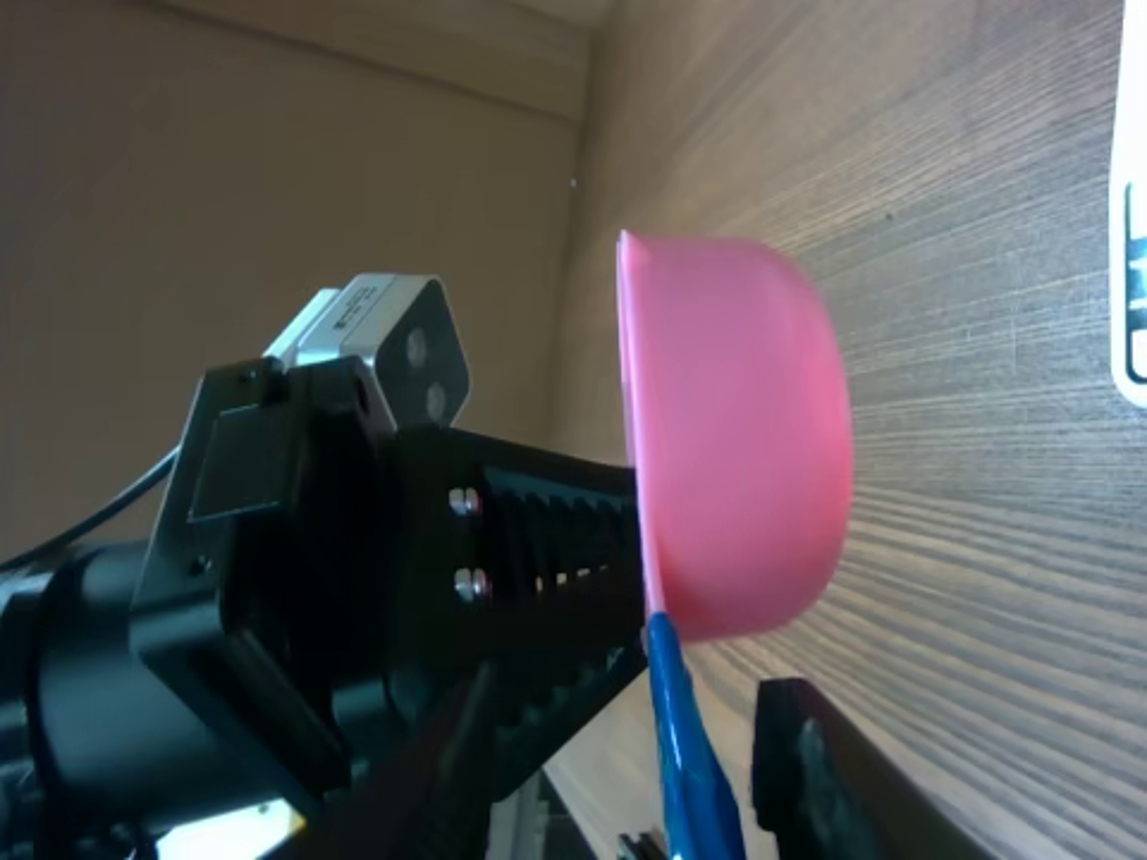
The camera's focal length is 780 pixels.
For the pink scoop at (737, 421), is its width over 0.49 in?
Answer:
yes
